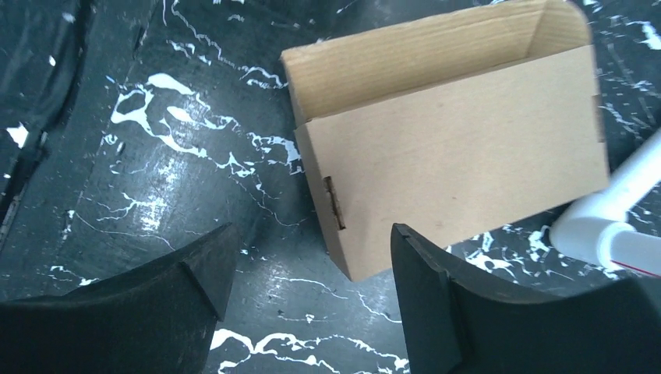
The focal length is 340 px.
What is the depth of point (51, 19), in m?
0.19
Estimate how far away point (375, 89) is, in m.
0.23
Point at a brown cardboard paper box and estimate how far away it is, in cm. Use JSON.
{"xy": [450, 139], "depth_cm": 19.0}
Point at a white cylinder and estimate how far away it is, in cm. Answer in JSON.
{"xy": [634, 245], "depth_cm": 20.6}
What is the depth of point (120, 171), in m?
0.20
